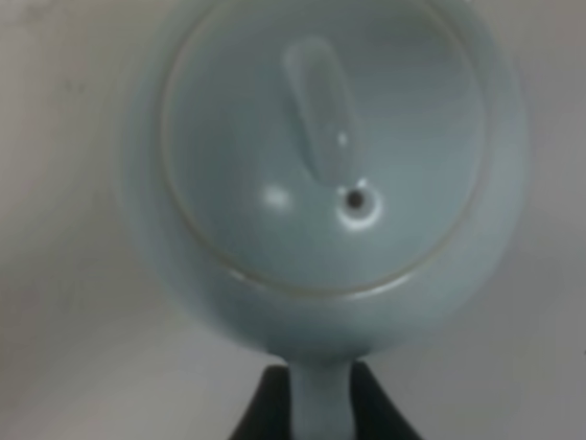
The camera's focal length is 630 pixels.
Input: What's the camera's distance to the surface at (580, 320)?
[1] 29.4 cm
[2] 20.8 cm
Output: [1]
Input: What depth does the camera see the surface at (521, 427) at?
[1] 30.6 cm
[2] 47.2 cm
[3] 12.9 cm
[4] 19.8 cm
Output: [1]
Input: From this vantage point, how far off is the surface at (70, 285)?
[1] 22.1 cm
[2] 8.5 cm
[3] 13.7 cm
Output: [1]
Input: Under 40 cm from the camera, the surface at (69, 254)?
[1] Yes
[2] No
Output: [1]
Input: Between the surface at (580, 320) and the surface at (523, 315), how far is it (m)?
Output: 0.024 m
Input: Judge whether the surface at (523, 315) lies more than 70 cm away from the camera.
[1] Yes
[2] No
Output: [2]
